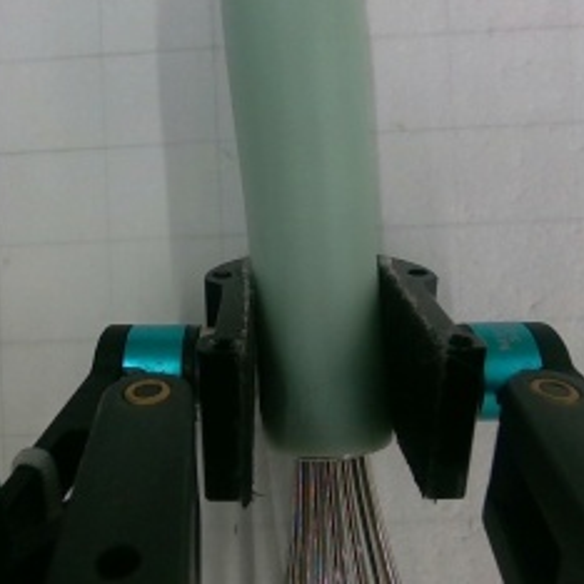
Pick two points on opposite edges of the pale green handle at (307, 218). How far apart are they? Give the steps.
Actual size ≈ 2.1 cm
Endpoints: (249, 224), (378, 211)
Size in the image = √((378 - 249)² + (224 - 211)²) = 130 px
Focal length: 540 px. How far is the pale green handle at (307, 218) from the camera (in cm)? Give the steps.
Depth = focal length × actual size / size in the image = 540 × 2.1 / 130 = 8.7 cm
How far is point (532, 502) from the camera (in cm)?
6.4
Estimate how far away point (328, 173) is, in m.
0.085
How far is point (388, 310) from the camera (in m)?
0.086
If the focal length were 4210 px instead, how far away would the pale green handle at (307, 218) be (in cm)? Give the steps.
Depth = focal length × actual size / size in the image = 4210 × 2.1 / 130 = 68.0 cm
